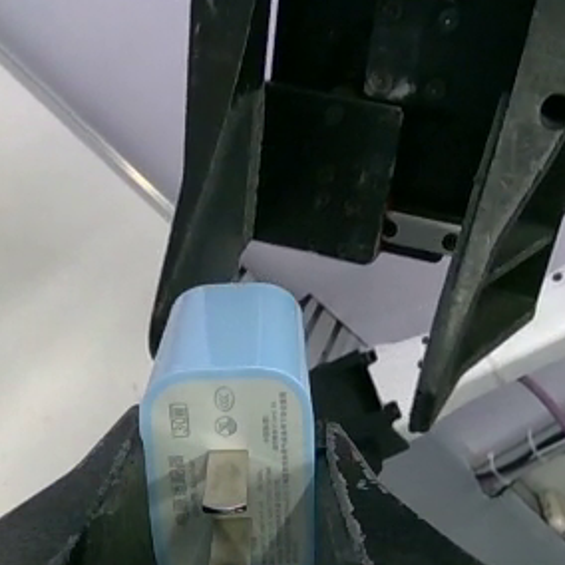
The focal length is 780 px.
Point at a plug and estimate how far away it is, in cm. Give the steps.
Position in the image: (227, 410)
Edge pixels: (142, 437), (313, 437)
Apparent size = 313 - 142 = 171 px
Real size ~ 2.7 cm
Distance from the camera = focal length * real size / apparent size = 780 * 2.7 / 171 = 12.3 cm
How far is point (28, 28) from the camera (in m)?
0.814
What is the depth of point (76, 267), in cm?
66.3
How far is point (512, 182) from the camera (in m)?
0.180
